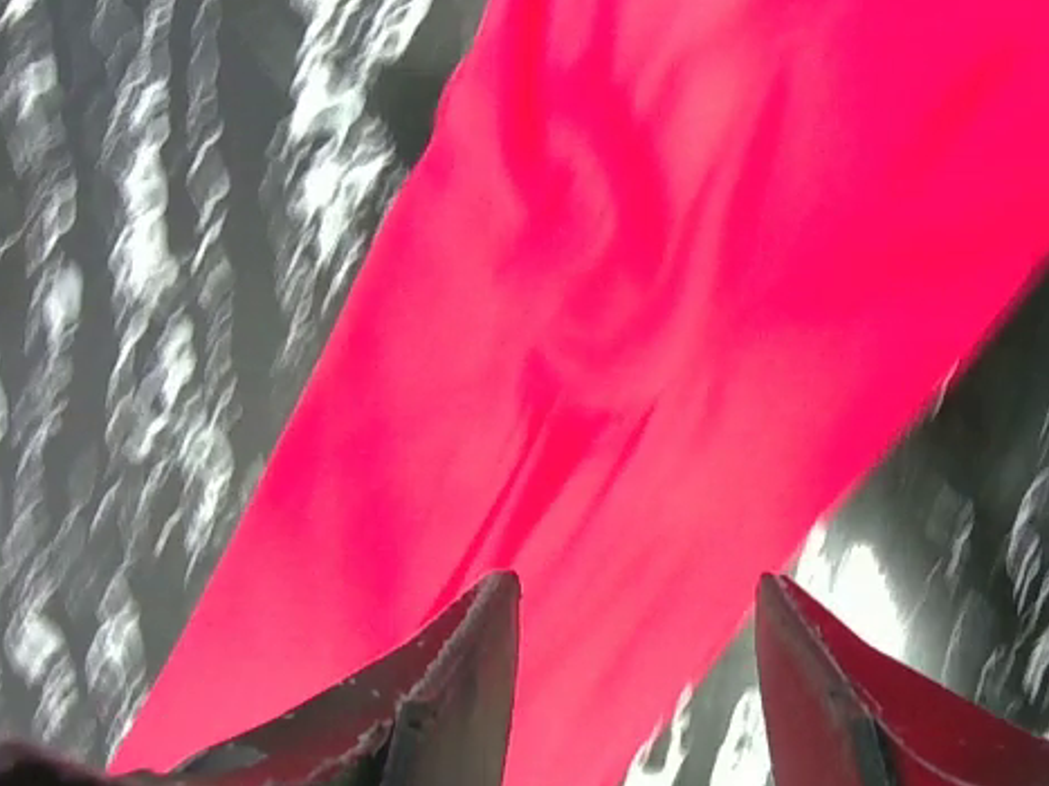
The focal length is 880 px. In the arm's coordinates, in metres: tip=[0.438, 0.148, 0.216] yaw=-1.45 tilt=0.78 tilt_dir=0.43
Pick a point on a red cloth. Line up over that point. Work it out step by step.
Red cloth: at (742, 176)
Spot straight below the gripper: (788, 462)
Offset right in the image ≈ -0.016 m
Offset up in the image ≈ 0.106 m
Image right, in the arm's axes = (cos(yaw), sin(yaw)) = (cos(-1.45), sin(-1.45)) = (0.121, -0.993)
Image up, in the arm's axes = (-sin(yaw), cos(yaw)) = (0.993, 0.121)
Move = offset right × image right + offset up × image up = -0.016 × (0.121, -0.993) + 0.106 × (0.993, 0.121) = (0.103, 0.029) m
Target = tip + move = (0.438, 0.148) + (0.103, 0.029) = (0.541, 0.177) m
Length of the move = √(0.103² + 0.029²) = 0.107 m
Lined up to begin with (within 0.02 m)? 0.107 ≥ 0.02, so no
